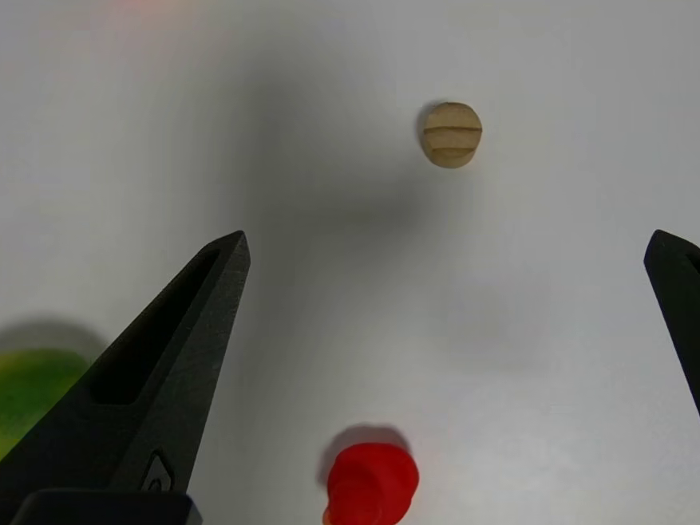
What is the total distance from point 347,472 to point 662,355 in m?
0.192

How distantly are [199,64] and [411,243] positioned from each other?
17.1 centimetres

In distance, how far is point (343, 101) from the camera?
0.320 meters

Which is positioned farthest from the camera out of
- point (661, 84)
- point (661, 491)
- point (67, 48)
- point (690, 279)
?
point (67, 48)

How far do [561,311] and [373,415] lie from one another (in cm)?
12.4

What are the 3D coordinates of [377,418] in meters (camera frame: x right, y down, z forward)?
(0.017, 0.089, 0.293)

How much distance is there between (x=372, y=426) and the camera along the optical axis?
0.293m

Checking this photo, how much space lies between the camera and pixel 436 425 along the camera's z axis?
29.0 centimetres

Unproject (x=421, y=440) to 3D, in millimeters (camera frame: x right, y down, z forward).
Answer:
(41, 101, 290)

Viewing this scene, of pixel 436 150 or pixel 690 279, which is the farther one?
pixel 436 150

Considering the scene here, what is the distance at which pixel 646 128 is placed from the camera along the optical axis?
30.3 centimetres

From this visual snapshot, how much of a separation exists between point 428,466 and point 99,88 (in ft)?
0.977

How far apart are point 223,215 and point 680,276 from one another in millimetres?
257

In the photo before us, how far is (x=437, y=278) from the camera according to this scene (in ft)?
0.989

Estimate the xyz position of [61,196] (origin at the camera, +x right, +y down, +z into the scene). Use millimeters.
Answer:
(-169, -39, 324)

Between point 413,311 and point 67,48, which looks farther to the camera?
point 67,48

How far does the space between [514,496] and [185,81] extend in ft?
1.025

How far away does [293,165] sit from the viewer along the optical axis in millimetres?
316

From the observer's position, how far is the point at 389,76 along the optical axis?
1.048 ft

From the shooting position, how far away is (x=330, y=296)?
0.305 meters

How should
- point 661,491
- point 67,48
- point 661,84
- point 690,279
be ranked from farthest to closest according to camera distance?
point 67,48 > point 661,84 > point 661,491 > point 690,279

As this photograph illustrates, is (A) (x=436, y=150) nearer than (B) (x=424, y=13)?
Yes

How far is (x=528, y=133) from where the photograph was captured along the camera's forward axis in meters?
0.308
